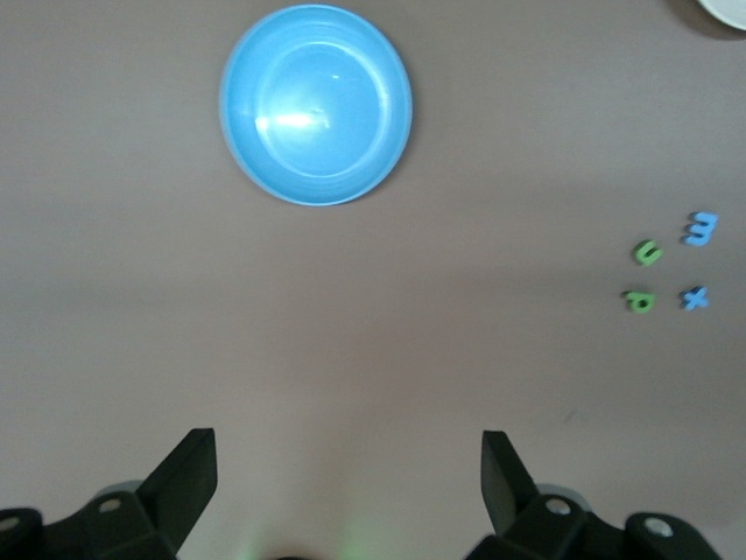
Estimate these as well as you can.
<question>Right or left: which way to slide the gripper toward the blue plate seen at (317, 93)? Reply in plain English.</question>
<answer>For the blue plate, it's left.</answer>
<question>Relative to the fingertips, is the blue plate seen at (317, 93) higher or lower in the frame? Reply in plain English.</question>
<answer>The blue plate seen at (317, 93) is higher in the frame.</answer>
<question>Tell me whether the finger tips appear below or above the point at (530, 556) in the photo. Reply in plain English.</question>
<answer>In the photo, the finger tips are above the point at (530, 556).</answer>
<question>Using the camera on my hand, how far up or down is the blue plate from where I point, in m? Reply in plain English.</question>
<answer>Estimate: 0.240 m up.</answer>
